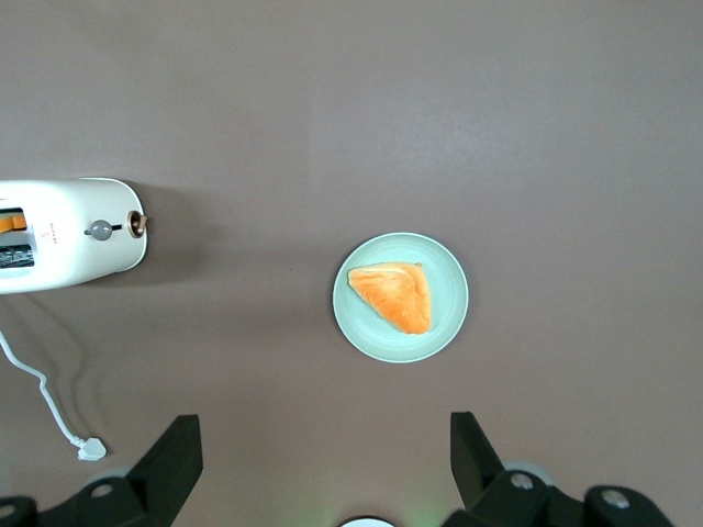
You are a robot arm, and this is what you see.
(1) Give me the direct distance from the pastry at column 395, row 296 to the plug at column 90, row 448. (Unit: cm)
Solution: 55.6 cm
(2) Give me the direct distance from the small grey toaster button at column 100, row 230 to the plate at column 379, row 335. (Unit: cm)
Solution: 39.8 cm
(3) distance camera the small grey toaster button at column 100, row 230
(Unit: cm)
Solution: 48.8 cm
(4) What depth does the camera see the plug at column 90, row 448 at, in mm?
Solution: 682 mm
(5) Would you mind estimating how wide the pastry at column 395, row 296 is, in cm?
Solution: 10.2 cm
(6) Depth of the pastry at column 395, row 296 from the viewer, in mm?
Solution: 609 mm
